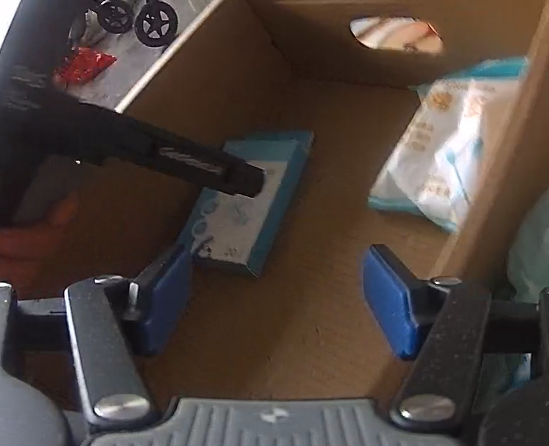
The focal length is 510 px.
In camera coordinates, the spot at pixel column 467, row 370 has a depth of 7.0 centimeters.
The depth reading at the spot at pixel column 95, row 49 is 209.7 centimeters.
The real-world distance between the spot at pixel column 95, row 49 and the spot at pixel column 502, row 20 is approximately 212.6 centimeters.
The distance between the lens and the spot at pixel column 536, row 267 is 19.7 centimeters.
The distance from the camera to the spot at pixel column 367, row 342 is 30.9 centimeters.
